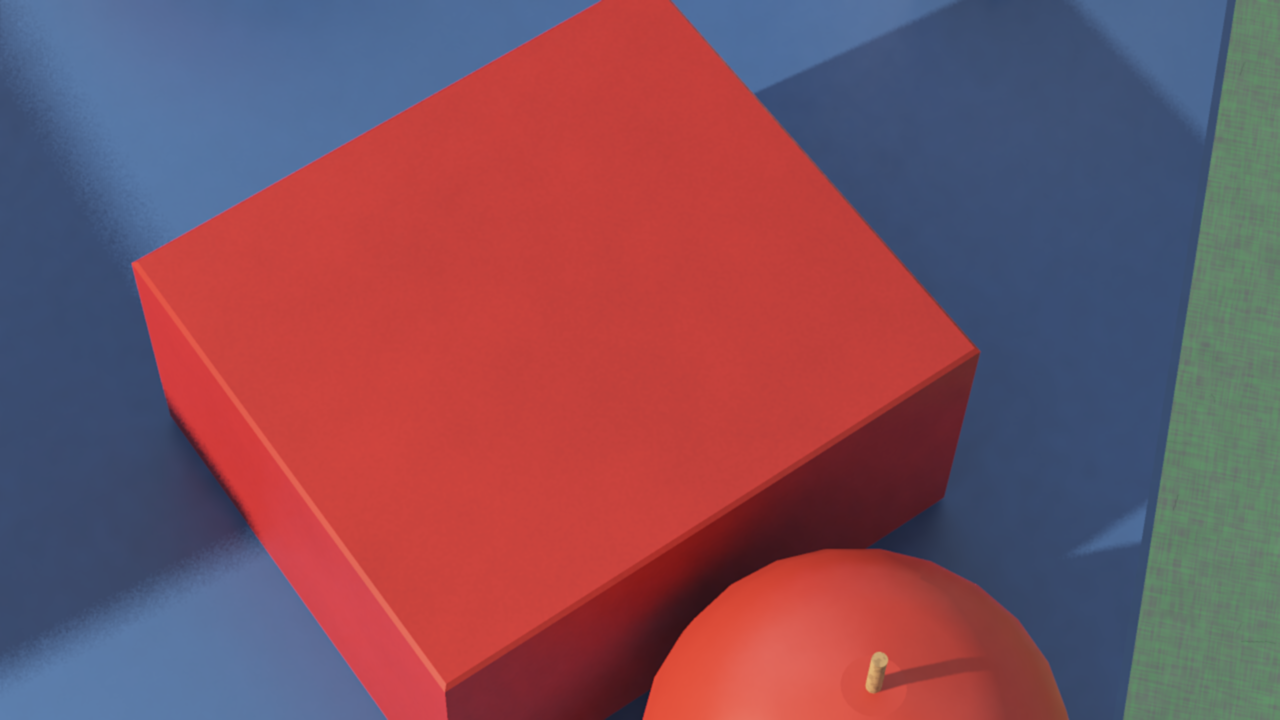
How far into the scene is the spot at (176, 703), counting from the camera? Looks like 513 mm.
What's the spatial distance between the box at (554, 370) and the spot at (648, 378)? Around 16 mm.
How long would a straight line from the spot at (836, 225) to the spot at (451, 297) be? approx 68 mm
